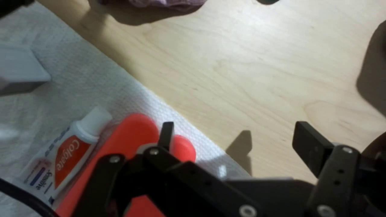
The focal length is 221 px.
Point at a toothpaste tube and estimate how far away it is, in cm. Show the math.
Pixel: (69, 159)
Edge pixels: (53, 140), (84, 163)
Size in the image = √((84 - 53)² + (163 - 140)²) = 39 px
True size ≈ 3.4 cm
Distance from the camera = focal length × true size / size in the image = 221 × 3.4 / 39 = 19.3 cm
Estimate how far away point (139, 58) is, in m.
0.20
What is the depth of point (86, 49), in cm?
19.0
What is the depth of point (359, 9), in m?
0.21
